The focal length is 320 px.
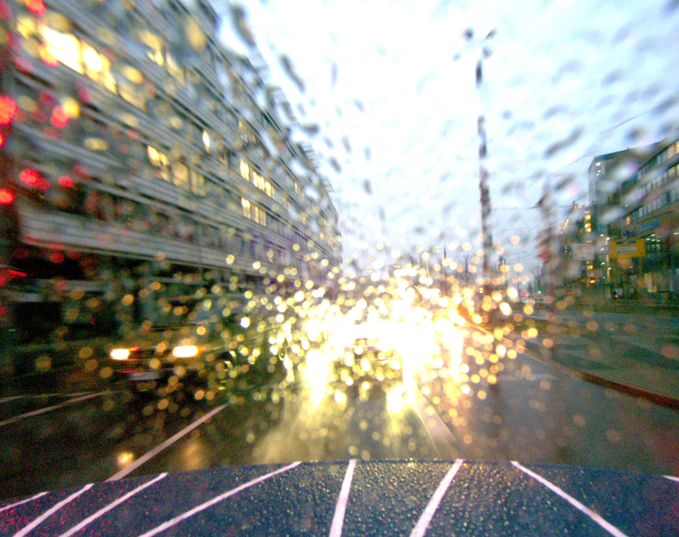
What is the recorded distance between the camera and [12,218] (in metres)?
10.6

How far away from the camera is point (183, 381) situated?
16.3 ft

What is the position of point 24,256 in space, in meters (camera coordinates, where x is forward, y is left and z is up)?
(14.35, 13.58, 0.43)

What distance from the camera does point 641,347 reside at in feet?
29.1

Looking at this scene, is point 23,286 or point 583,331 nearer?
point 23,286

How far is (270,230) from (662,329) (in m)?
28.1

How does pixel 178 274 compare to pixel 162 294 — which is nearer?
pixel 162 294

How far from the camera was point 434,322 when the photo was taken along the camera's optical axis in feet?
52.1

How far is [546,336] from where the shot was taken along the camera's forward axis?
38.2 ft

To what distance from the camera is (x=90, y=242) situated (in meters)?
14.7

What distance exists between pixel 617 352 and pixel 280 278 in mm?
28373

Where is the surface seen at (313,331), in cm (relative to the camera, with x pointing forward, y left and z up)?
(1277, 108, -260)

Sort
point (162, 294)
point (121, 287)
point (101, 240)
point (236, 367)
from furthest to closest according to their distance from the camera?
point (162, 294)
point (121, 287)
point (101, 240)
point (236, 367)

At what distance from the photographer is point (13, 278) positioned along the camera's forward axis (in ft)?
33.0

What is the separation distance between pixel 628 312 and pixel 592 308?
310 centimetres

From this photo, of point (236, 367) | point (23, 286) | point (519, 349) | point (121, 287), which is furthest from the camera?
point (121, 287)

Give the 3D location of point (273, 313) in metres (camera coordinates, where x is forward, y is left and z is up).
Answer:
(8.40, 1.77, -1.23)

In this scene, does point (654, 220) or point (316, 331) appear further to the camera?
point (654, 220)

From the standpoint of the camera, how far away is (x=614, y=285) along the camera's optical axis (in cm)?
6152

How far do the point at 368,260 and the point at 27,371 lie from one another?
39.0 feet

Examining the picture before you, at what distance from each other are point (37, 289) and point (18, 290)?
5.59 metres

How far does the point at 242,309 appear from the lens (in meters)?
6.93

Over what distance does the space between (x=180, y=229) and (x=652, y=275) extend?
6763 cm
